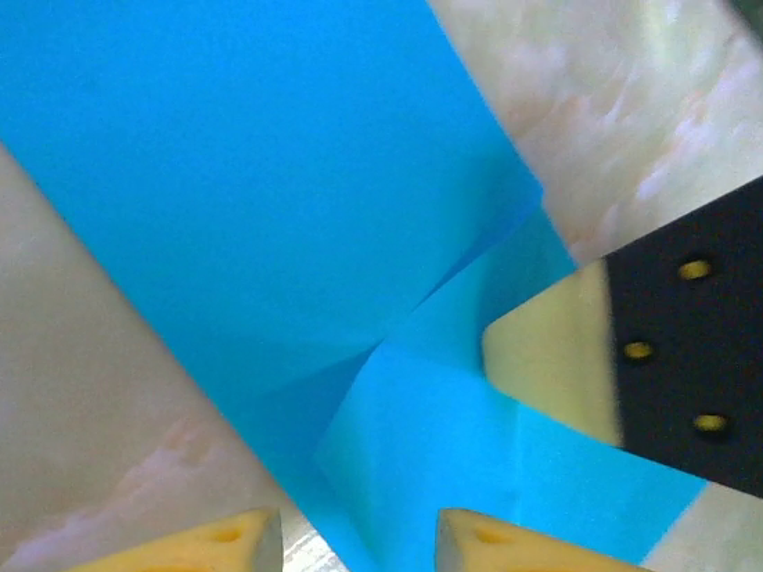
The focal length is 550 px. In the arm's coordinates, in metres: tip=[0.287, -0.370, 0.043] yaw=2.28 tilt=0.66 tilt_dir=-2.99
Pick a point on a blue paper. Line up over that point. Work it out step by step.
Blue paper: at (291, 176)
Going straight down, the gripper lands at: (309, 469)
Error right in the picture ≈ -0.006 m
Error up in the picture ≈ 0.065 m
Picture right, in the arm's axes = (cos(yaw), sin(yaw)) = (cos(2.28), sin(2.28)) = (-0.651, 0.759)
Picture up, in the arm's axes = (-sin(yaw), cos(yaw)) = (-0.759, -0.651)
Move = error right · picture right + error up · picture up = -0.006 · (-0.651, 0.759) + 0.065 · (-0.759, -0.651) = (-0.045, -0.047) m
Target = tip + move = (0.287, -0.370) + (-0.045, -0.047) = (0.242, -0.417) m
Length of the move = √((-0.045)² + (-0.047)²) = 0.065 m
Already lined up (within 0.02 m)? 0.065 ≥ 0.02, so no
